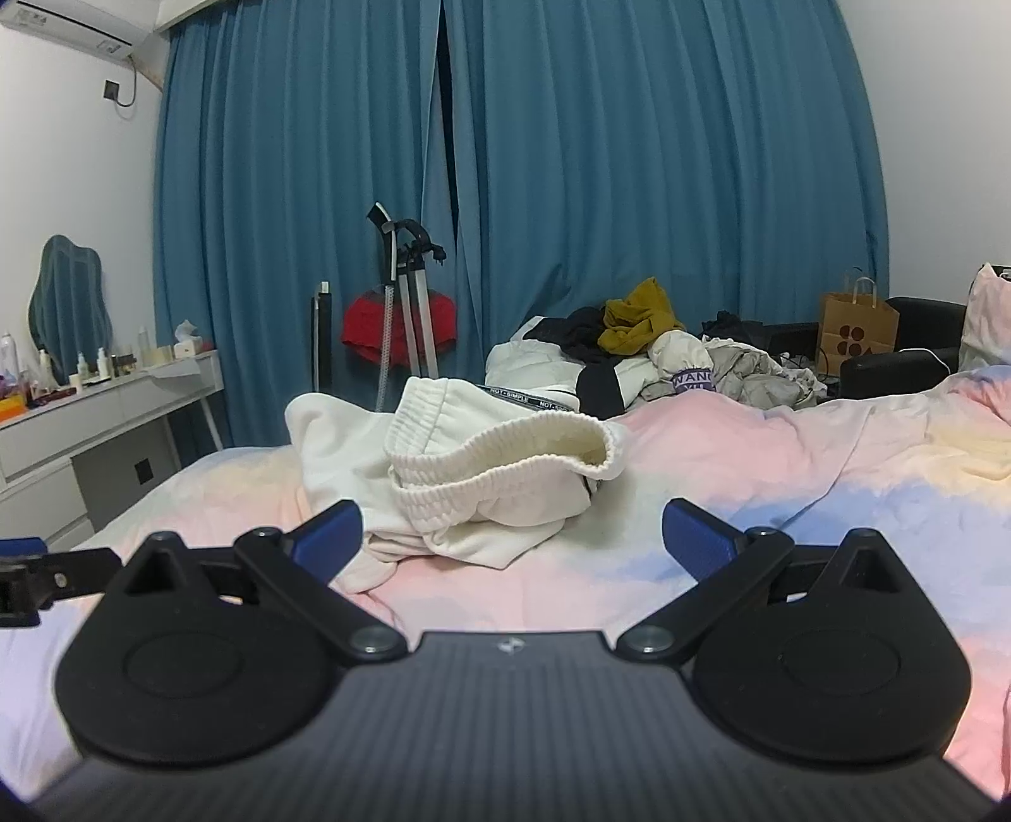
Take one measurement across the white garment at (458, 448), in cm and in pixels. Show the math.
Real size ≈ 16.1 cm
Endpoints: (446, 379), (478, 563)
Apparent size = sqrt((478 - 446)^2 + (563 - 379)^2) = 187 px
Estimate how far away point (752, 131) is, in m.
1.415
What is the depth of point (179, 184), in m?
1.590
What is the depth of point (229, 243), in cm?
162.3
